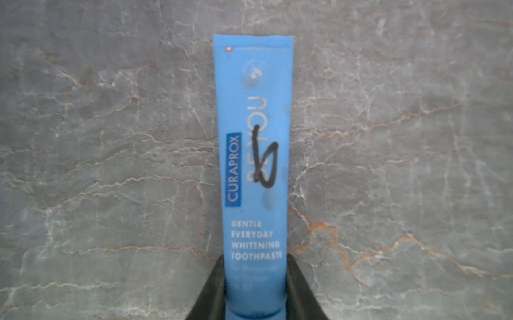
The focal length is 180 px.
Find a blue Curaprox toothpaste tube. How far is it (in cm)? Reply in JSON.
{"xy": [253, 60], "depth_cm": 9.5}
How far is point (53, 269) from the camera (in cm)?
10.3
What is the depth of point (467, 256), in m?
0.098
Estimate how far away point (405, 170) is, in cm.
10.3
